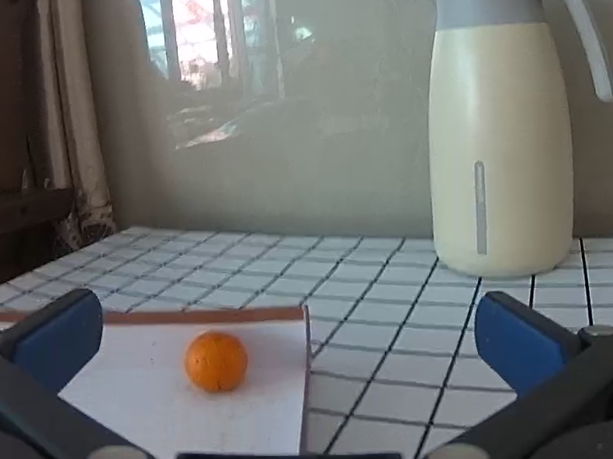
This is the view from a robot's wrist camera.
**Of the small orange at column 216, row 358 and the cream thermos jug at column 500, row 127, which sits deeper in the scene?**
The cream thermos jug.

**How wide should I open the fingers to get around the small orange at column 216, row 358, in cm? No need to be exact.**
4 centimeters.

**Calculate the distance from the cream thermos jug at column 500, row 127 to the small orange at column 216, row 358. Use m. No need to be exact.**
0.29 meters.

